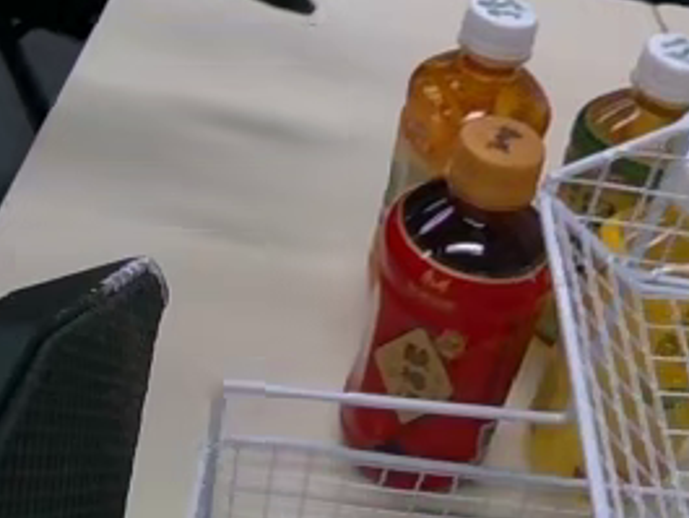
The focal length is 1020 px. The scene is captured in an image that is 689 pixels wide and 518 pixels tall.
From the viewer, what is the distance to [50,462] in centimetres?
7.6

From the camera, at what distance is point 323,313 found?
47.1 cm

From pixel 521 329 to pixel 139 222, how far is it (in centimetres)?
22.6

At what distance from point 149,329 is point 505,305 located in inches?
9.84

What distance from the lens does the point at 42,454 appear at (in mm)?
75

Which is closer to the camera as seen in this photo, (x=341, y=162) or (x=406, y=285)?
(x=406, y=285)

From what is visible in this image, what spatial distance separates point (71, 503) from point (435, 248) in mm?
265

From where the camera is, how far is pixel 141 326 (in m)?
0.097

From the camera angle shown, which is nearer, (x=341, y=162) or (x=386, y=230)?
(x=386, y=230)

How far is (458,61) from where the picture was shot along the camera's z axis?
410 mm

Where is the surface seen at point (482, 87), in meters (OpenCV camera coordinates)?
(0.056, -0.069, 0.404)

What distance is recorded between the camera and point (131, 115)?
0.573 metres

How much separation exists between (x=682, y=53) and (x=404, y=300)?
158mm

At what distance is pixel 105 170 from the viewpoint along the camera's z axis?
53.3cm

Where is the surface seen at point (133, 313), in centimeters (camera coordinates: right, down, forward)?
(-1.9, 0.5, 9.4)

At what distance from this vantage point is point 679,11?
76.7 cm

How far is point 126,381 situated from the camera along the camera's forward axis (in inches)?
3.68

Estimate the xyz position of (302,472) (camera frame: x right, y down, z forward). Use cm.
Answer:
(-1.6, 8.3, 40.3)

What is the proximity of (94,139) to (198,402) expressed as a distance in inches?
7.54

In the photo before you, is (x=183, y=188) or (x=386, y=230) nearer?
(x=386, y=230)

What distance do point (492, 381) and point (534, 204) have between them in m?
0.067
